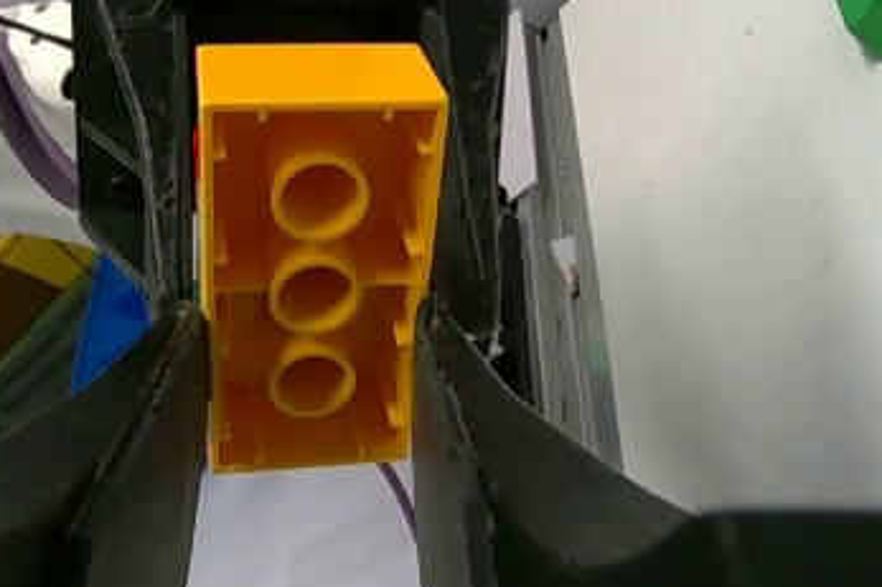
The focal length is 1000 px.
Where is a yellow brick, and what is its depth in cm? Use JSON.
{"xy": [318, 135], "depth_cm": 12.9}
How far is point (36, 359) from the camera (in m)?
4.376
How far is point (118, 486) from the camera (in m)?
0.087
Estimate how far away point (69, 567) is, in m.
0.074
